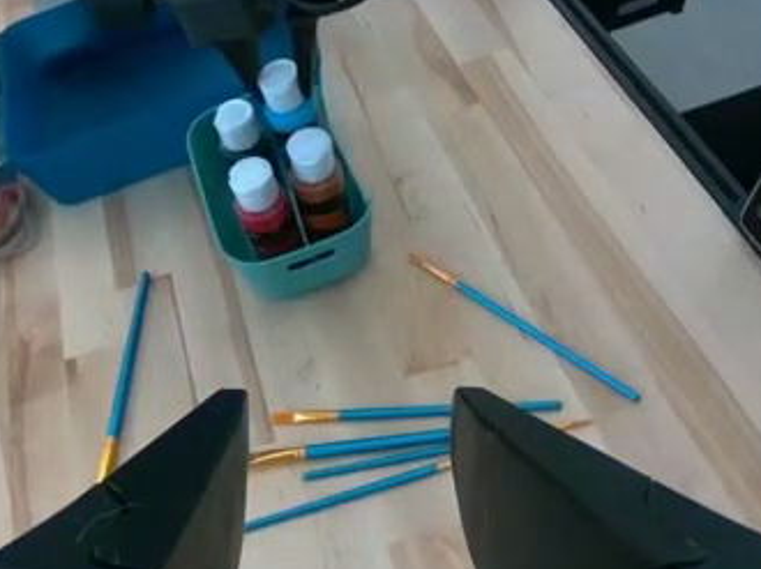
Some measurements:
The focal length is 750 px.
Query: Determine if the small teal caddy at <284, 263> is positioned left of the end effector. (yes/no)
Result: yes
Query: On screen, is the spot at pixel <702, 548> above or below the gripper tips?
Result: Below.
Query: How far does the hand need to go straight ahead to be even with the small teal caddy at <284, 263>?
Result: 34.6 centimeters.
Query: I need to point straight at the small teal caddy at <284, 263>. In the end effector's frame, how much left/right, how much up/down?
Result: 1.2 centimeters left, 9.1 centimeters down.
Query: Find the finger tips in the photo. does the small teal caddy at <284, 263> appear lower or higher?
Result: Higher.
